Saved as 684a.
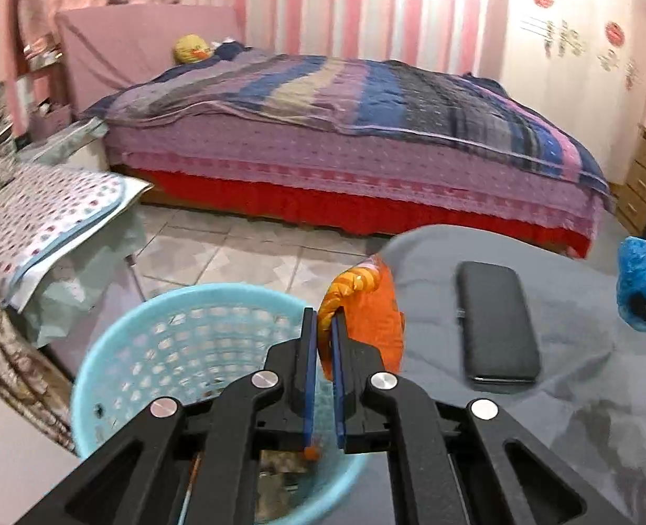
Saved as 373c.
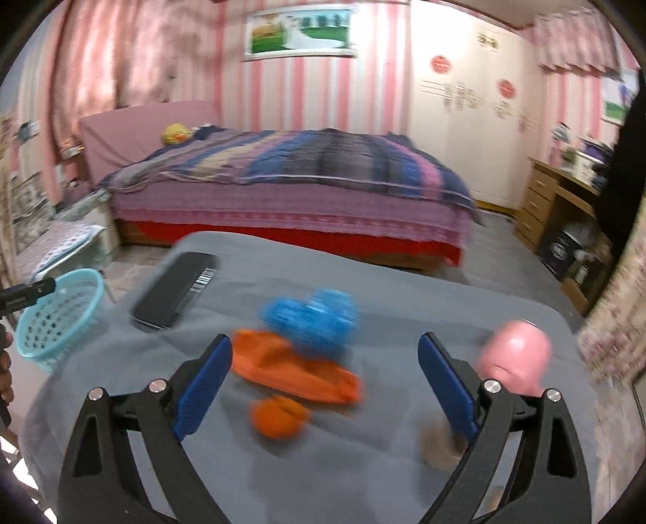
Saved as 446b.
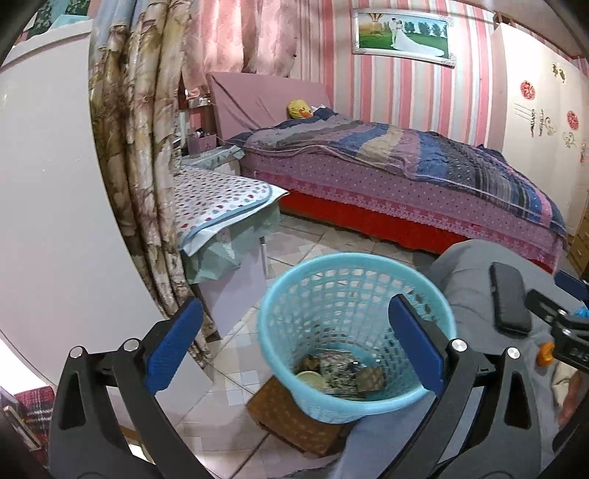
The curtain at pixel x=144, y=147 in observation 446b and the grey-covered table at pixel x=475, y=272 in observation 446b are 599 mm apart.
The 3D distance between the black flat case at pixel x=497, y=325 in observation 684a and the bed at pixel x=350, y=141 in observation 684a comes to 824 mm.
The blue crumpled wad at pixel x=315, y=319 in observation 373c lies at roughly 231 mm from the camera.
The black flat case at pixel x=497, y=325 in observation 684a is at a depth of 284 mm.
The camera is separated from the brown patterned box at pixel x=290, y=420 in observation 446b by 307 mm.
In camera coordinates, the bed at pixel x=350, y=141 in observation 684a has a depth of 972 mm.
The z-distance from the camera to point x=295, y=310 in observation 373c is 237 mm.
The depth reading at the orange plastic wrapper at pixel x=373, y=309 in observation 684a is 135 mm.
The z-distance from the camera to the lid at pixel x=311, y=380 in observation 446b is 355 mm.
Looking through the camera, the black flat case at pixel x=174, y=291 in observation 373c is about 298 mm away.
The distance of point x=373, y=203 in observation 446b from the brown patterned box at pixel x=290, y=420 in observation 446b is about 1021 mm.
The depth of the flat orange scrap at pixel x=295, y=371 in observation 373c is 222 mm.
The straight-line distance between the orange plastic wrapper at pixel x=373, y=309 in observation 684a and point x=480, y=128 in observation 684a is 1020 mm.
